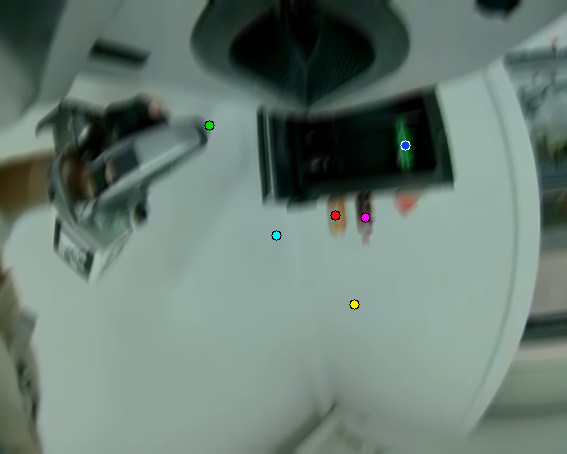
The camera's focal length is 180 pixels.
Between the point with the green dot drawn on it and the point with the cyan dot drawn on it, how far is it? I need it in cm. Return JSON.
{"result_cm": 55.4}
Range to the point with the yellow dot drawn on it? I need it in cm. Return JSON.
{"result_cm": 77.6}
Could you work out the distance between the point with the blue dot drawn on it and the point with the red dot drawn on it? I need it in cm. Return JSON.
{"result_cm": 30.4}
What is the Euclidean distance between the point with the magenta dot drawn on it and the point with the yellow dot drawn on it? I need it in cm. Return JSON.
{"result_cm": 45.5}
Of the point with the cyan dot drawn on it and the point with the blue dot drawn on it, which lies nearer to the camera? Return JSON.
{"result": "point with the blue dot drawn on it"}
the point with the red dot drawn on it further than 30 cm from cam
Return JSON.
{"result": true}
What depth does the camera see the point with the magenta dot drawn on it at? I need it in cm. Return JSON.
{"result_cm": 56.7}
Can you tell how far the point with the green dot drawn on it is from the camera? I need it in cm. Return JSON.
{"result_cm": 62.7}
